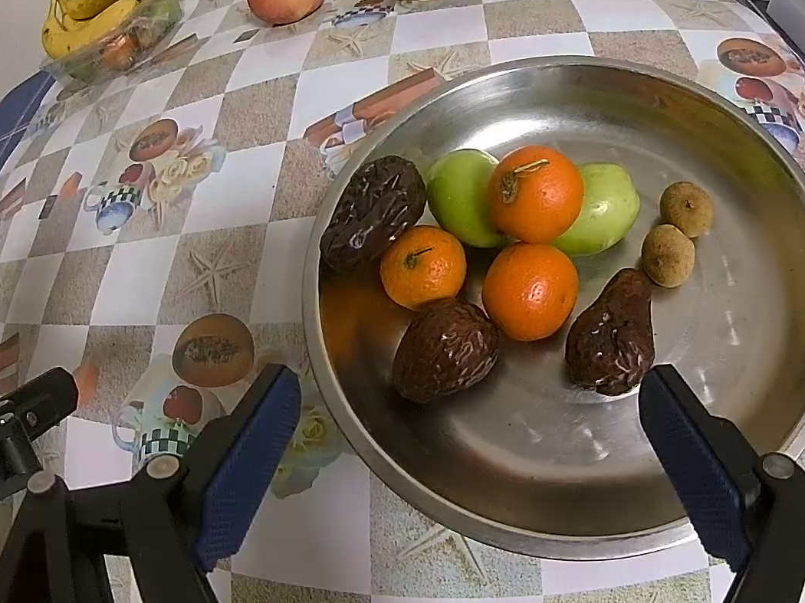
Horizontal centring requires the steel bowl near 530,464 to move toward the left.
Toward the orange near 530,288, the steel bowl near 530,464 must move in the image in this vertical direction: up.
